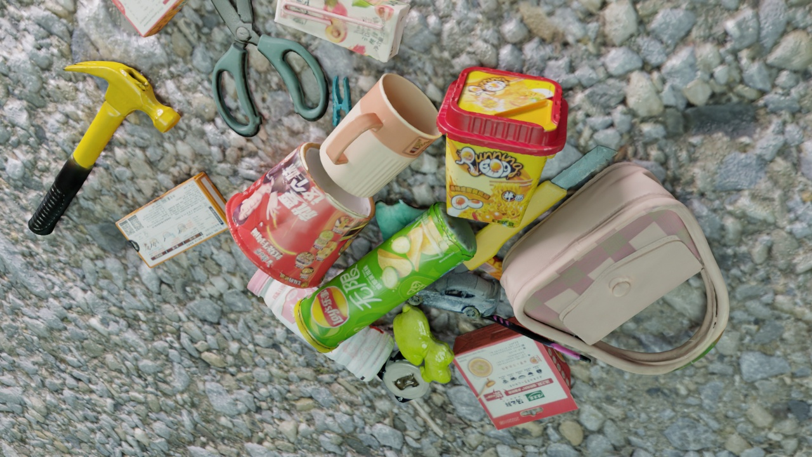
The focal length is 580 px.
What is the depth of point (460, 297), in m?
0.665
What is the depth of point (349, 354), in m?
0.711
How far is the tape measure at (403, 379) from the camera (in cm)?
77.5
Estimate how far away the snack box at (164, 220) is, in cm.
74.7
